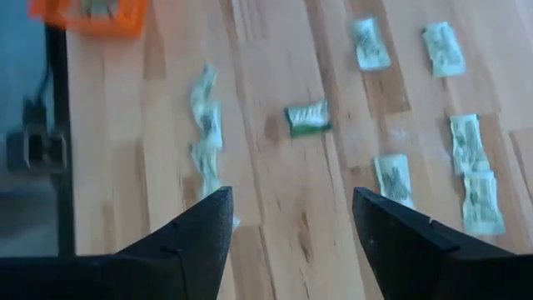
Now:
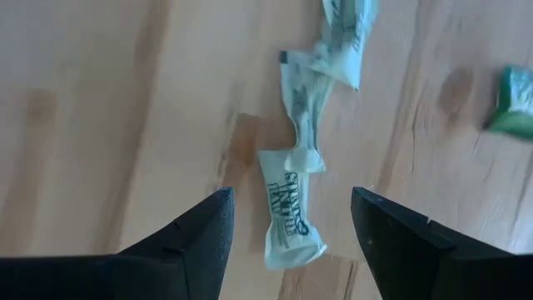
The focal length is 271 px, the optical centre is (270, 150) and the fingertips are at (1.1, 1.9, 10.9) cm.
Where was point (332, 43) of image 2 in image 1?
[205, 135]
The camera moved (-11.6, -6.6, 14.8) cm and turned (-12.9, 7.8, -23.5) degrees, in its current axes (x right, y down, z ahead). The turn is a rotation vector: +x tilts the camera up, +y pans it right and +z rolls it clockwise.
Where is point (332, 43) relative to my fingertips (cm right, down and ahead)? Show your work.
Same point in image 1: (205, 135)
Lens distortion: small
Without the rotation = (205, 135) rotated by (12.9, -7.8, 23.5) degrees = (187, 36)
Shift in x = 187 − 332 = -145 px
Pixels from centre = 187 − 270 = -83 px
Depth = (focal length × move right − pixels from centre × move ahead) / shift = (271 × (-11.6) − (-83) × 14.8) / (-145) = (-3143.6 − (-1228.4)) / (-145) = -1915.2 / (-145) = 13.2 cm
Right of the camera = (x − centre x) × depth / focal length = (332 − 270) × 13.2 / 271 = 3.0 cm
Down from the camera = (y − centre y) × depth / focal length = (43 − 150) × 13.2 / 271 = -5.2 cm
Offset = (right, down, depth) − fingertips = (3.0, -5.2, 13.2) − (1.1, 1.9, 10.9) = (1.9, -7.1, 2.3) cm
If I closed now, would that point be between the fingertips? no
